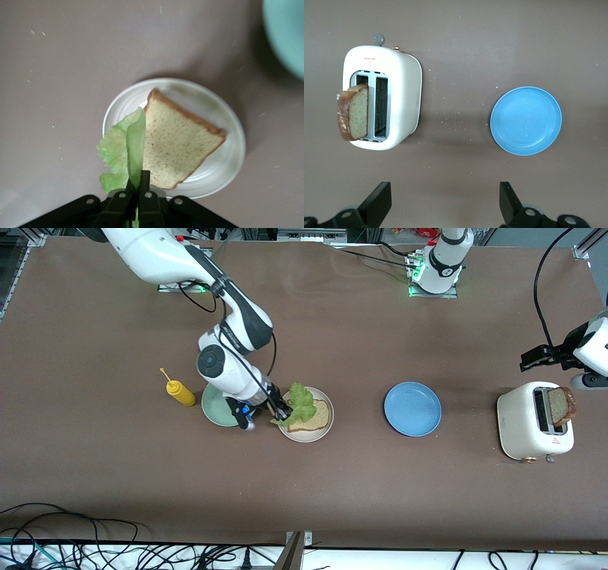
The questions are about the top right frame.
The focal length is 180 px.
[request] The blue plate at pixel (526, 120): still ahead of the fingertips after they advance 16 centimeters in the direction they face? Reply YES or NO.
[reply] YES
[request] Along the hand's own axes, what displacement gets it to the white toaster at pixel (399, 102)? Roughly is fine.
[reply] 11 centimeters left / 7 centimeters up / 22 centimeters forward
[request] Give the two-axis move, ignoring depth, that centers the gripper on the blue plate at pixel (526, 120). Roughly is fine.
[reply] 21 centimeters right / 2 centimeters up
